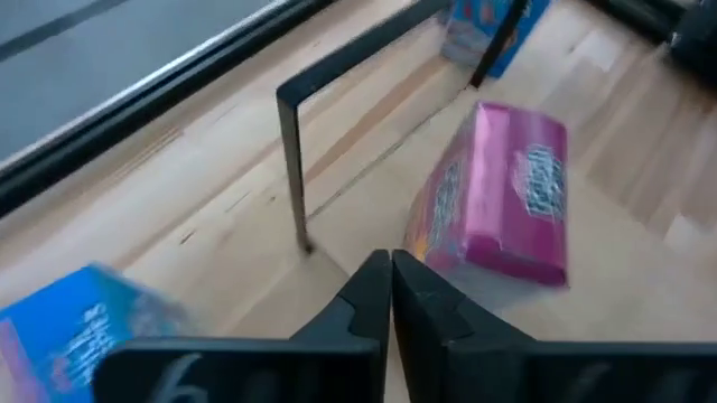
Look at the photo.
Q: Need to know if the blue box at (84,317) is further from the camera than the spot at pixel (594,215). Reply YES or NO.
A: NO
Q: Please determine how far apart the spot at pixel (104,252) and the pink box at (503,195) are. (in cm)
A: 28.9 cm
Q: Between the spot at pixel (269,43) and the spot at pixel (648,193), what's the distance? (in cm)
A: 40.9 cm
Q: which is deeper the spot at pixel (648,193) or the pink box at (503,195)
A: The spot at pixel (648,193)
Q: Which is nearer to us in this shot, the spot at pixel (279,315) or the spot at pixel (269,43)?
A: The spot at pixel (279,315)
